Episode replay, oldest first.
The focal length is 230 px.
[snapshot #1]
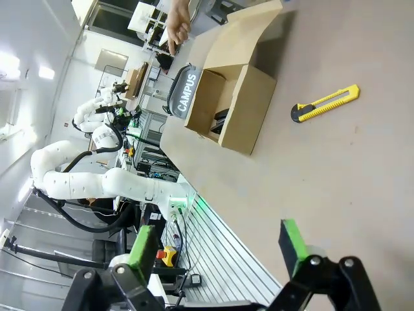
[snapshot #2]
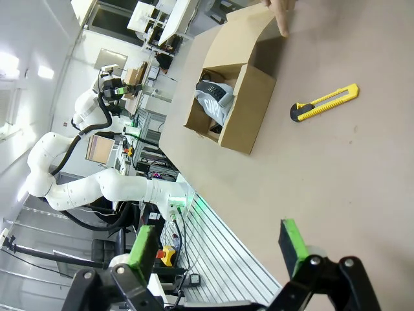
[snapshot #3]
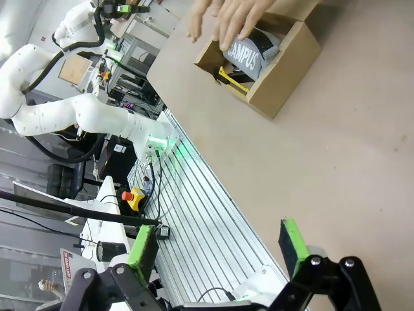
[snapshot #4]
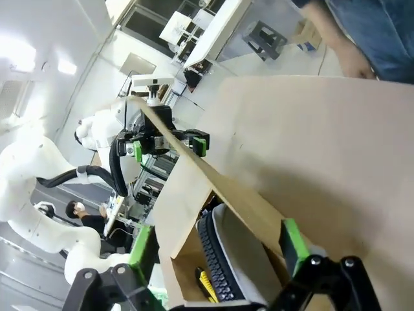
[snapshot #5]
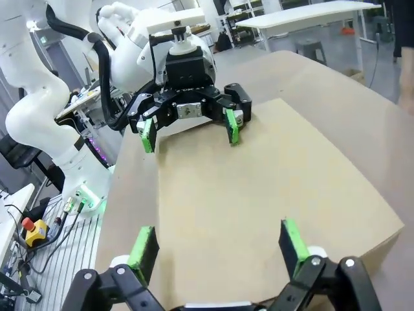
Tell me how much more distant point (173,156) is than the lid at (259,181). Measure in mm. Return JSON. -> {"value_mm": 70}
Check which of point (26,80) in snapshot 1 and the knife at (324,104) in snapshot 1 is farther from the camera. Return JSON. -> {"value": "point (26,80) in snapshot 1"}
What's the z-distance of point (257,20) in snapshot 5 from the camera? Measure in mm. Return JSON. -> {"value_mm": 1456}
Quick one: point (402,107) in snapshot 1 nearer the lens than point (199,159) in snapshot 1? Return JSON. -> {"value": true}
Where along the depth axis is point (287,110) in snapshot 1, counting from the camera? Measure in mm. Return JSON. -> {"value_mm": 443}
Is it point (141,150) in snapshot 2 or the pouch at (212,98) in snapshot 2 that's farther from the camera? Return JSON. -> {"value": "point (141,150) in snapshot 2"}
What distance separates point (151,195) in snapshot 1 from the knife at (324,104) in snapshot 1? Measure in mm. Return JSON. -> {"value_mm": 810}
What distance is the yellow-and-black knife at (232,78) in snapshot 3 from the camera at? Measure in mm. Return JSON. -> {"value_mm": 539}
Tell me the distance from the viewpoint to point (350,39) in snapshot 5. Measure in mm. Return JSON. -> {"value_mm": 2965}
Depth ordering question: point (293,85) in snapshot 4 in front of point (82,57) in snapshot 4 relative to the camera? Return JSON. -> {"value": true}
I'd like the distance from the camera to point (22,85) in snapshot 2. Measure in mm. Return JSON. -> {"value_mm": 2637}
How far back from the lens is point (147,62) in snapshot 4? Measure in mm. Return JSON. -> {"value_mm": 5400}
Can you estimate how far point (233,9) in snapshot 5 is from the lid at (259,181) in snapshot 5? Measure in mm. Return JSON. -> {"value_mm": 4805}
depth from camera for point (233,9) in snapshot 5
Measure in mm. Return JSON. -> {"value_mm": 3924}
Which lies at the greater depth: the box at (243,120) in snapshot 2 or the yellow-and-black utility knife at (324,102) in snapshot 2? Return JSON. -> {"value": "box"}
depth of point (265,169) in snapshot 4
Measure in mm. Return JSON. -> {"value_mm": 423}
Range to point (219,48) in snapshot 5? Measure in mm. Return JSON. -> {"value_mm": 4466}
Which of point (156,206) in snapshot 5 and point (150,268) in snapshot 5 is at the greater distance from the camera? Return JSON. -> {"value": "point (156,206) in snapshot 5"}
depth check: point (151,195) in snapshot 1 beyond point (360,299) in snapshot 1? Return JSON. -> {"value": true}
